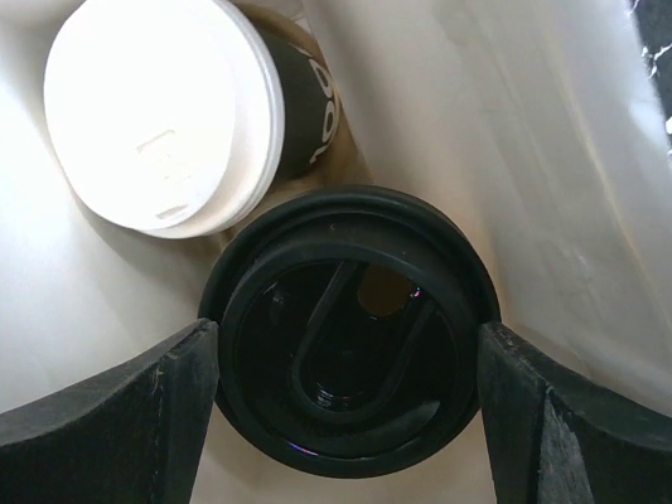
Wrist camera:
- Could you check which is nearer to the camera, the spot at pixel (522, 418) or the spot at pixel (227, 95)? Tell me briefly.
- The spot at pixel (522, 418) is in front.
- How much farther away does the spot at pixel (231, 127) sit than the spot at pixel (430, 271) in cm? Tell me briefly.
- It's 4.4 cm farther away.
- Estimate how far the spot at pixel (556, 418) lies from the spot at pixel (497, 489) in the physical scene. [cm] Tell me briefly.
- Somewhere around 4.6 cm.
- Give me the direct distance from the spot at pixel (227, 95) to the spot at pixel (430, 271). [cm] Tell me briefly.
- Looks like 9.1 cm.
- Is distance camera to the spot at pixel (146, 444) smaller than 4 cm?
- No.
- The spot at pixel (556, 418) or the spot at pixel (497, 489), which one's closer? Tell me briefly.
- The spot at pixel (556, 418) is in front.
